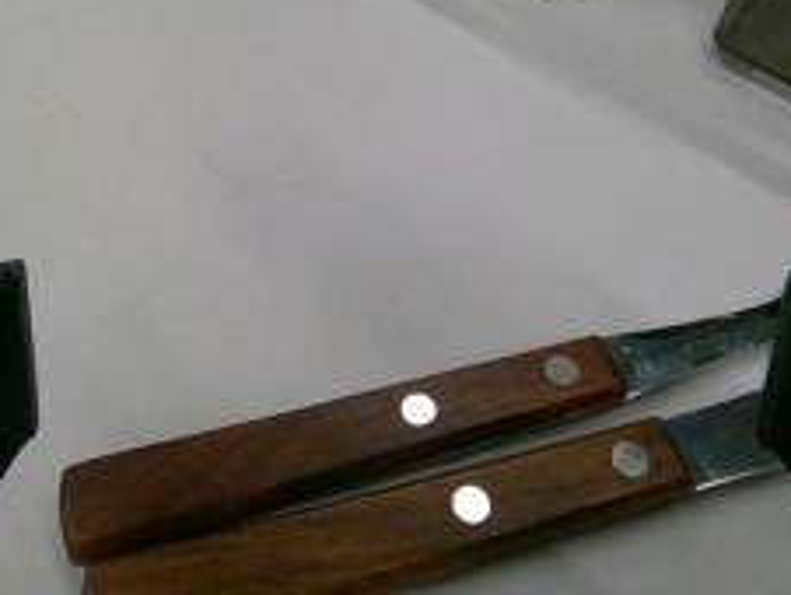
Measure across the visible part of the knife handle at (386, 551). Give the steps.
Actual span ≈ 1.4 cm
Edges: (372, 495), (396, 589)
Span in pixels = sqrt((396 - 372)^2 + (589 - 495)^2) = 97 px
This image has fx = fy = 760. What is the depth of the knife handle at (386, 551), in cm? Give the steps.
Distance from the camera = focal length * actual span / span in pixels = 760 * 1.4 / 97 = 11.0 cm
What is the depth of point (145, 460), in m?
0.124
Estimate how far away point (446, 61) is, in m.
0.201
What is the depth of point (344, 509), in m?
0.118
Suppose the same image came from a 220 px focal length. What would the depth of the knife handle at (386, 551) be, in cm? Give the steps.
Distance from the camera = focal length * actual span / span in pixels = 220 * 1.4 / 97 = 3.2 cm
